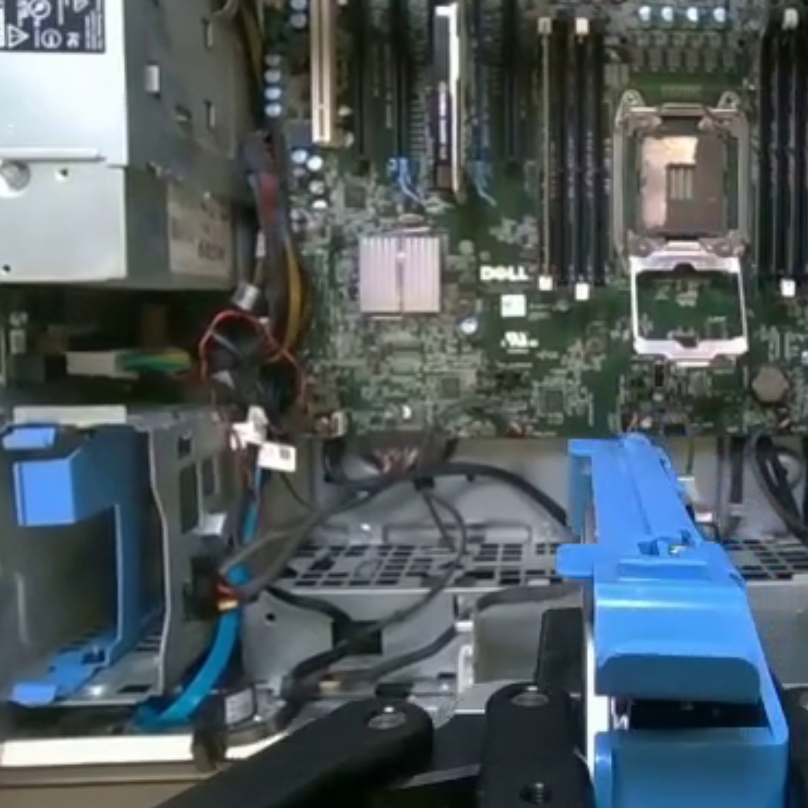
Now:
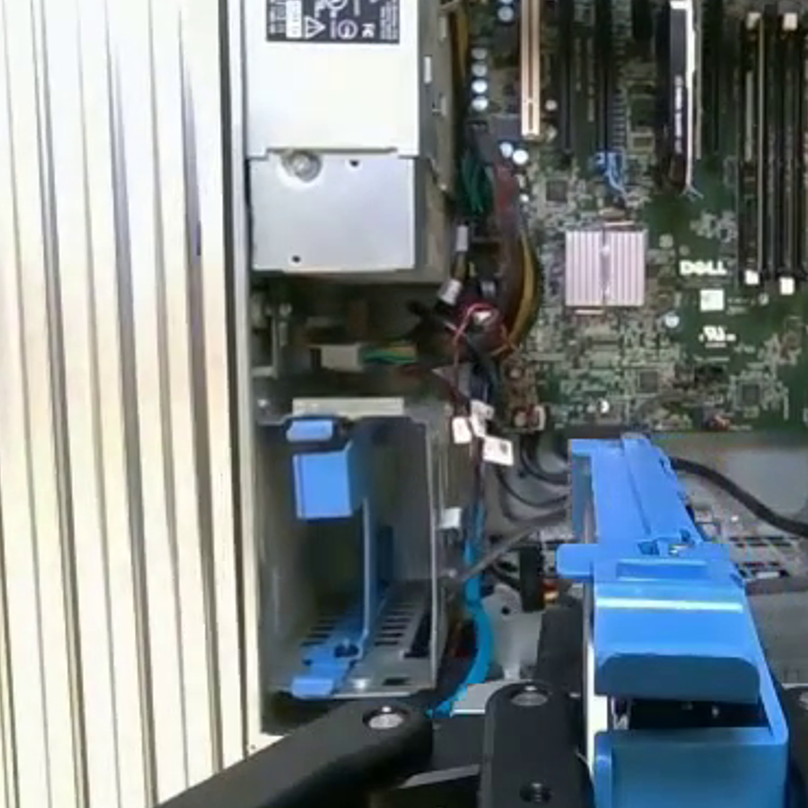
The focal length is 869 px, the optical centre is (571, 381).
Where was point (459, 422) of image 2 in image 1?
[236, 428]
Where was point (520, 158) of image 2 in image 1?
[315, 164]
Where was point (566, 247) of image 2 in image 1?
[361, 254]
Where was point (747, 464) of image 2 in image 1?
[551, 470]
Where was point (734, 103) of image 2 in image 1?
[534, 108]
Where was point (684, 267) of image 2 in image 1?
[485, 273]
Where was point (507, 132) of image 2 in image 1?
[301, 138]
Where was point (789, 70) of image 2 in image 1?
[589, 75]
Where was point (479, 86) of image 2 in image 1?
[272, 92]
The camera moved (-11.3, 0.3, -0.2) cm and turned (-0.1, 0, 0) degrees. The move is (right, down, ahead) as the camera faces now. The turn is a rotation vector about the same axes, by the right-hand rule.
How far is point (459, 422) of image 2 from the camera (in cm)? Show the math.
In image 1: (236, 428)
Lens distortion: small
With the camera's turn undone = (236, 428) rotated by (0.1, 0, 0) degrees = (236, 426)
Shift in x = 236 - 459 = -223 px
Pixels from centre = 236 - 571 = -335 px
Depth = (focal length × move right - pixels from centre × move ahead) / shift = (869 × (-11.3) - (-335) × (-0.2)) / (-223) = (-9819.7 - 67) / (-223) = -9886.7 / (-223) = 44.3 cm
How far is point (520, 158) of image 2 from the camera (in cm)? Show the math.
In image 1: (315, 164)
Lens distortion: small
With the camera's turn undone = (315, 164) rotated by (0.1, 0, 0) degrees = (315, 162)
Shift in x = 315 - 520 = -205 px
Pixels from centre = 315 - 571 = -256 px
Depth = (focal length × move right - pixels from centre × move ahead) / shift = (869 × (-11.3) - (-256) × (-0.2)) / (-205) = (-9819.7 - 51.2) / (-205) = -9870.9 / (-205) = 48.2 cm
